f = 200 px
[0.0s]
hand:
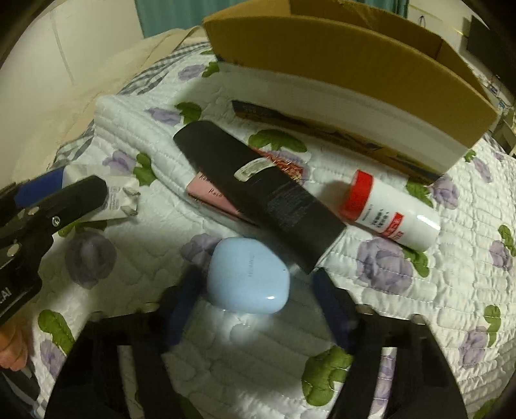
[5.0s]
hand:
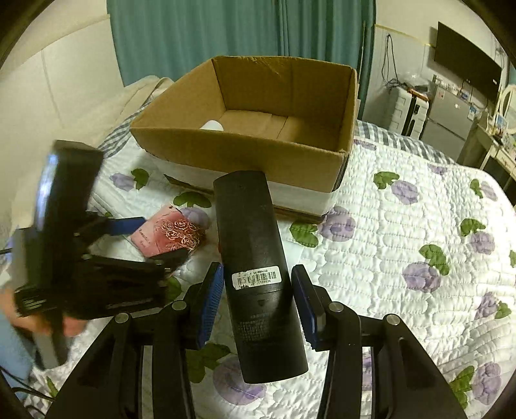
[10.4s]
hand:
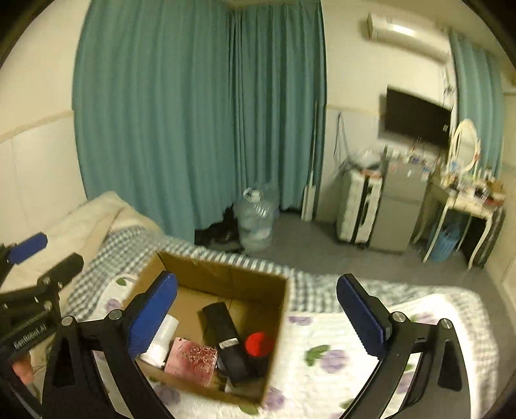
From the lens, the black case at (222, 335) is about 0.252 m away.
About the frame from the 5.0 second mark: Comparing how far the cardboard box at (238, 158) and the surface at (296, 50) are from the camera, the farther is the surface at (296, 50).
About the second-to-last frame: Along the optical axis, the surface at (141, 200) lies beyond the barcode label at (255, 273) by 0.130 m.
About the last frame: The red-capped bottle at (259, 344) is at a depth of 0.232 m.
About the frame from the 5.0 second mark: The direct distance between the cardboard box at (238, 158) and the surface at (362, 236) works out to 0.148 m.
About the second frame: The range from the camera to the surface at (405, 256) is 0.169 m.
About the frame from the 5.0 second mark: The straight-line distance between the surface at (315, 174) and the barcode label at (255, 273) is 0.080 m.
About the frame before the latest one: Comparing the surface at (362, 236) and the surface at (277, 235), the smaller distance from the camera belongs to the surface at (277, 235).
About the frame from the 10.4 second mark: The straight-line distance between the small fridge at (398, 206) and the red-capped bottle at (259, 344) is 1.539 m.
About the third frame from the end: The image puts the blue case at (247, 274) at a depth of 0.097 m.
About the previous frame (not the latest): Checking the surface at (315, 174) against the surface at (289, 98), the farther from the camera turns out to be the surface at (289, 98).
